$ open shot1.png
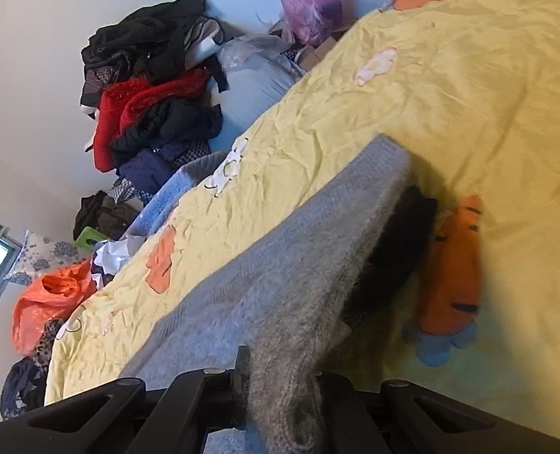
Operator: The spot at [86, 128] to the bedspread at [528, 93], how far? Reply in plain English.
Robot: They're about 2.66 m apart.
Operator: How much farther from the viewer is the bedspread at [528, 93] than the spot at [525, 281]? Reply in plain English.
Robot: My estimate is 0.05 m.
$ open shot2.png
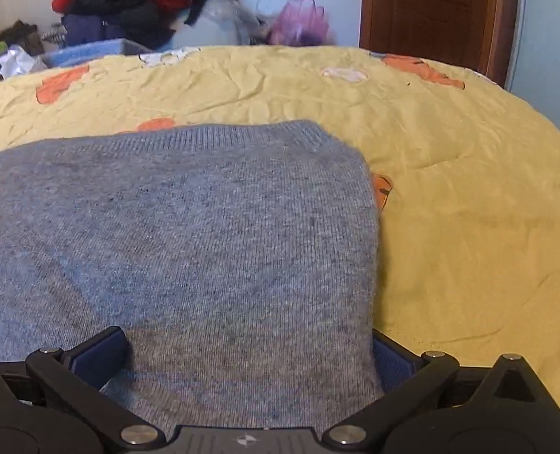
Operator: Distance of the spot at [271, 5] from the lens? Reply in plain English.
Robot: Maybe 1.86 m.
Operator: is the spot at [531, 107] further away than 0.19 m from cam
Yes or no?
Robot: yes
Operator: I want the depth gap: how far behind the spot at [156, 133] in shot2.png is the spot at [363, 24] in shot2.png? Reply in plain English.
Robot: About 1.59 m further away.
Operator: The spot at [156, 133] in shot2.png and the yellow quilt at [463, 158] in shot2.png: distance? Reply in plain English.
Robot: It comes to 0.26 m.
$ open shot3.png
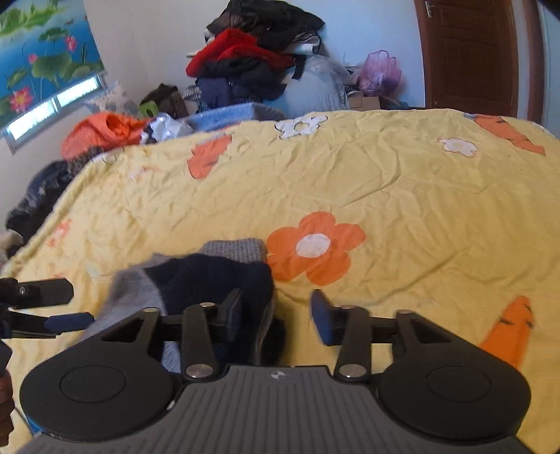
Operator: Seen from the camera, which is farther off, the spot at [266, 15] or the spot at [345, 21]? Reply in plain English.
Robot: The spot at [345, 21], by depth.
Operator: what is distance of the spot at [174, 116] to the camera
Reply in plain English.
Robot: About 2.15 m from the camera.
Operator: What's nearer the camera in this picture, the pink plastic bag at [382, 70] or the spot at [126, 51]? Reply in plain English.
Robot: That would be the pink plastic bag at [382, 70].
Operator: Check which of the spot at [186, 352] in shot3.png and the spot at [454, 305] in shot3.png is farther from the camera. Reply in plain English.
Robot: The spot at [454, 305] in shot3.png is deeper.
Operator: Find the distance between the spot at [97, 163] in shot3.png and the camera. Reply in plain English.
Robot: I'd estimate 0.58 m.
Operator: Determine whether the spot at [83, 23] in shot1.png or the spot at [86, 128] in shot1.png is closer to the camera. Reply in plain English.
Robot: Going with the spot at [83, 23] in shot1.png.
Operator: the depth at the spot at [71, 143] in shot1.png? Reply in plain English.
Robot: Looks like 2.44 m.
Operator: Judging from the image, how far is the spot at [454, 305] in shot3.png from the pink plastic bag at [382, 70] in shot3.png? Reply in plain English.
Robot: About 1.76 m apart.
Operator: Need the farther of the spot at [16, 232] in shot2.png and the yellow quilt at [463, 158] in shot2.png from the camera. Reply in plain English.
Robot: I'd go with the yellow quilt at [463, 158] in shot2.png.
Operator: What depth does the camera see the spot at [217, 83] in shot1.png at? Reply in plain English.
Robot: Close to 1.74 m.
